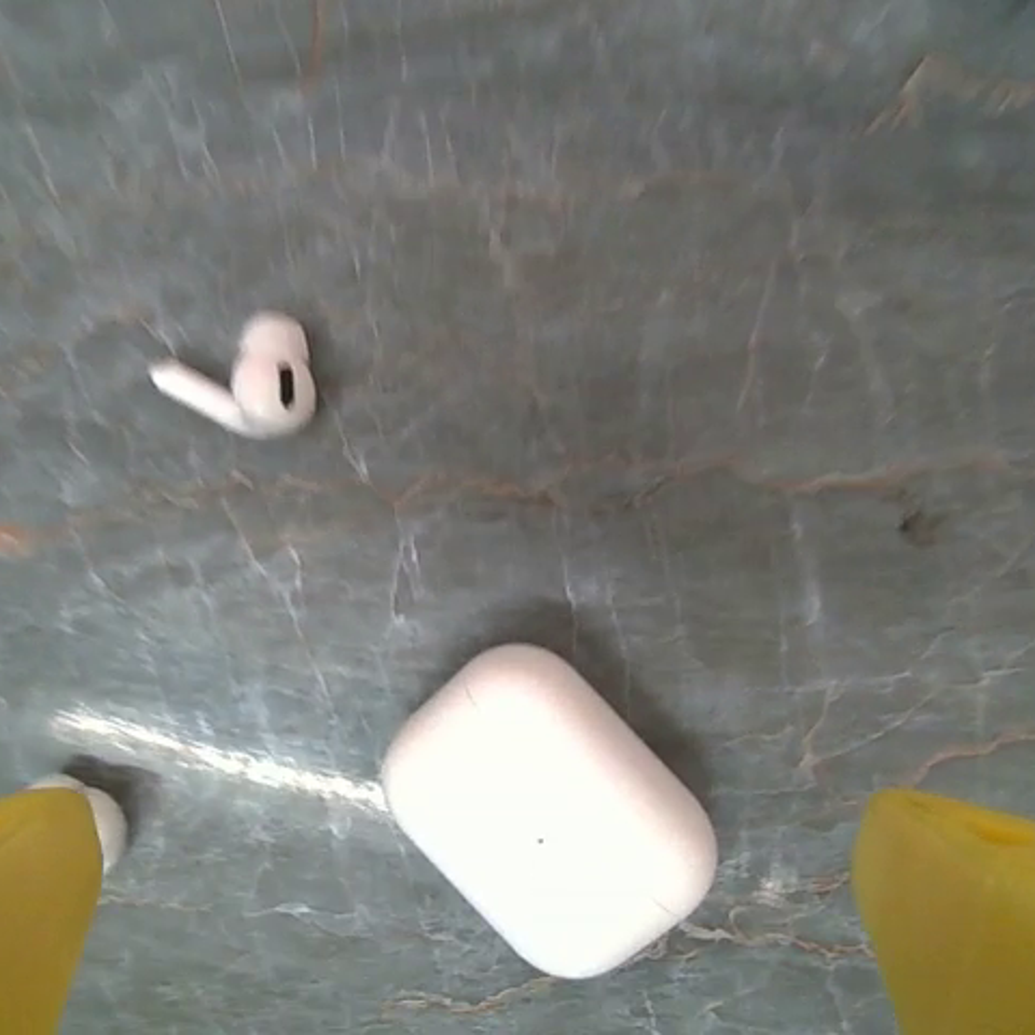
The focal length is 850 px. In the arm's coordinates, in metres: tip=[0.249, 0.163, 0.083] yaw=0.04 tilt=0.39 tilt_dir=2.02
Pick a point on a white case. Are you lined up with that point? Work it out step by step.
White case: pixel (518, 781)
Where the gripper would land: (526, 680)
Gap right in the picture ≈ -0.001 m
Gap up in the picture ≈ -0.018 m
Picture right, in the arm's axes = (cos(yaw), sin(yaw)) = (cos(0.04), sin(0.04)) = (0.999, 0.040)
Picture up, in the arm's axes = (-sin(yaw), cos(yaw)) = (-0.040, 0.999)
Move = gap right × picture right + gap up × picture up = -0.001 × (0.999, 0.040) + (-0.018) × (-0.040, 0.999) = (0.000, -0.018) m
Goal = tip + move = (0.249, 0.163) + (0.000, -0.018) = (0.249, 0.145) m
Length of the move = √(0.000² + (-0.018)²) = 0.018 m
Lined up (within 0.02 m)? 0.018 < 0.02, so yes
